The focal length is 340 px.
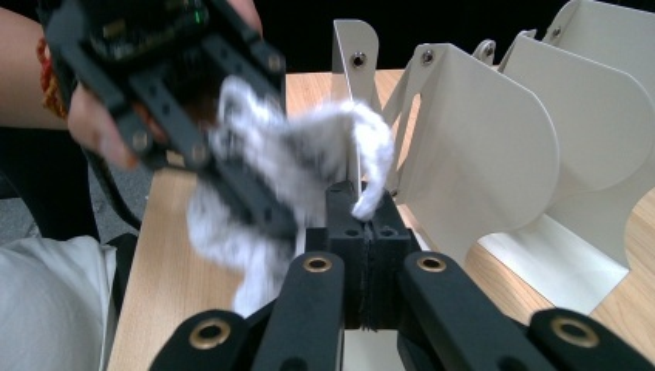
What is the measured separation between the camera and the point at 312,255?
2.83 inches

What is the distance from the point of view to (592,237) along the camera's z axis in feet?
0.905

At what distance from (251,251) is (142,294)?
0.154 meters

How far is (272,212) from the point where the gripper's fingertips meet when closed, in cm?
3.1

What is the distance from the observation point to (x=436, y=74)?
188 millimetres

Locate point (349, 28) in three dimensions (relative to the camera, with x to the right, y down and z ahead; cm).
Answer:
(1.1, -7.6, 16.1)

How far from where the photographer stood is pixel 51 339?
221 millimetres

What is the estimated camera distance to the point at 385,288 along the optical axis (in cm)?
7.9

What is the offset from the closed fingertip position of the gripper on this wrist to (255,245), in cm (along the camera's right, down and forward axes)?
(-3.7, 1.7, 1.9)

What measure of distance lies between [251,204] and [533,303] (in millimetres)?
232

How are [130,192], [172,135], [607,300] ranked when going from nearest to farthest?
[172,135]
[607,300]
[130,192]

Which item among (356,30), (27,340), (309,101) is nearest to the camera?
(356,30)

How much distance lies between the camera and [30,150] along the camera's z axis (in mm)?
350

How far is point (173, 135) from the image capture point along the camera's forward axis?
0.127 meters

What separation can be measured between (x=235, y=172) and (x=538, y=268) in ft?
0.845

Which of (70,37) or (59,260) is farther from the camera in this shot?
(59,260)

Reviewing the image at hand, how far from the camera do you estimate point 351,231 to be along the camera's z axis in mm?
81

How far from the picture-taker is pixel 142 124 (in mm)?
130

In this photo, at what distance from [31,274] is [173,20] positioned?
0.236 m

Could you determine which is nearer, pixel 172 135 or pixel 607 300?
pixel 172 135

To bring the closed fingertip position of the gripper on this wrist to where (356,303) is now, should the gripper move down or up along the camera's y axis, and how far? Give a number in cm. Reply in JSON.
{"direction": "down", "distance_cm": 2.1}

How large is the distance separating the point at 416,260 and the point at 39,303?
281 mm

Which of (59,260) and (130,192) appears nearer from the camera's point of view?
(59,260)

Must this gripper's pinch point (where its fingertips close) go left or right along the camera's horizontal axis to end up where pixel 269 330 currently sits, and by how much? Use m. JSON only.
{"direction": "left", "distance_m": 0.018}

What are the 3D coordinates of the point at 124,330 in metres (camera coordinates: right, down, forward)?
(-0.132, 0.094, 0.217)

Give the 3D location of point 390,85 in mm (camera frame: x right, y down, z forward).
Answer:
(95, -150, 503)

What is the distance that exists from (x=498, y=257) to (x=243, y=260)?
226mm
